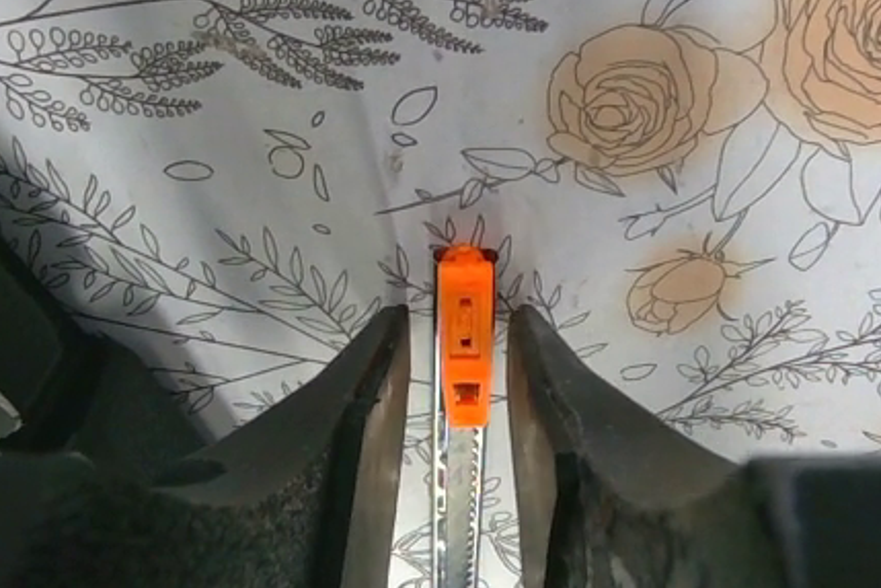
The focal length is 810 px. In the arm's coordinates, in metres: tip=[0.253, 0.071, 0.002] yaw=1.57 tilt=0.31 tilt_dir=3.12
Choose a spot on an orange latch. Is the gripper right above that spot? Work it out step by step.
Orange latch: pixel (465, 274)
Spot straight below the gripper: (457, 323)
Error right in the image ≈ 0.002 m
Error up in the image ≈ 0.015 m
Image right, in the arm's axes = (cos(yaw), sin(yaw)) = (cos(1.57), sin(1.57)) = (0.001, 1.000)
Image up, in the arm's axes = (-sin(yaw), cos(yaw)) = (-1.000, 0.001)
Move = error right * image right + error up * image up = 0.002 * (0.001, 1.000) + 0.015 * (-1.000, 0.001) = (-0.015, 0.002) m
Target = tip + move = (0.253, 0.071) + (-0.015, 0.002) = (0.238, 0.073) m
Distance to move = sqrt((-0.015)^2 + 0.002^2) = 0.015 m
Lined up (within 0.02 m)? 0.015 < 0.02, so yes
